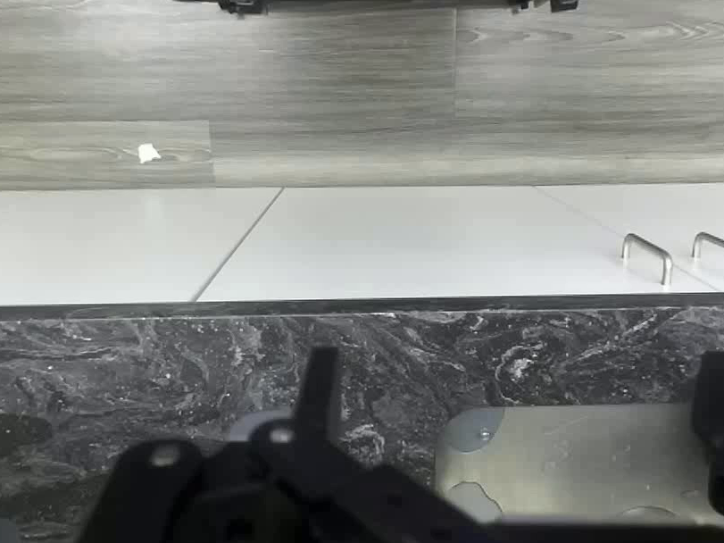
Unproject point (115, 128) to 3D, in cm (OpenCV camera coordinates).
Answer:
(-43.3, -25.2, 119.5)

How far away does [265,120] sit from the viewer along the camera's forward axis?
1197mm

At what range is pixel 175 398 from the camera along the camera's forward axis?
1.803ft

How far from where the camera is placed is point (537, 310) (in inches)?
20.77

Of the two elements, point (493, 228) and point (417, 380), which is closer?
point (417, 380)

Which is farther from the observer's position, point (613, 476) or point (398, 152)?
point (398, 152)

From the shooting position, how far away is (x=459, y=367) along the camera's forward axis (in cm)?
54.3

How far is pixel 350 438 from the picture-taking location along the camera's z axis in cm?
56.1

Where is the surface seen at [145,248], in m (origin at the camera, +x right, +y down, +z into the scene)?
(-0.246, -0.025, 0.763)

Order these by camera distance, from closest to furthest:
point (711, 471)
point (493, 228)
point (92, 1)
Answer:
1. point (711, 471)
2. point (493, 228)
3. point (92, 1)

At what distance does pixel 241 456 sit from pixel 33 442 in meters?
0.53

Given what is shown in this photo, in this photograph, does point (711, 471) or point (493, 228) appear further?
point (493, 228)

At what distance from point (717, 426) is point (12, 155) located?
4.244ft

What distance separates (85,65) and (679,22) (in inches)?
41.14

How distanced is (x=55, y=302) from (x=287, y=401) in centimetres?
22.1

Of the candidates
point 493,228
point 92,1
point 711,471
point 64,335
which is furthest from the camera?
point 92,1

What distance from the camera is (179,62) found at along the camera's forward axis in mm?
1166

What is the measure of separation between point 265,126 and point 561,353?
812 millimetres

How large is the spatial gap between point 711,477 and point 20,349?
70.2 centimetres

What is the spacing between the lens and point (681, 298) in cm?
53.1

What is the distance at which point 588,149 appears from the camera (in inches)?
47.99

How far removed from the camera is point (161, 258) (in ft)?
2.37

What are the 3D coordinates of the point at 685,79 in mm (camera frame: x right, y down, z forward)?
(594, -354, 1185)
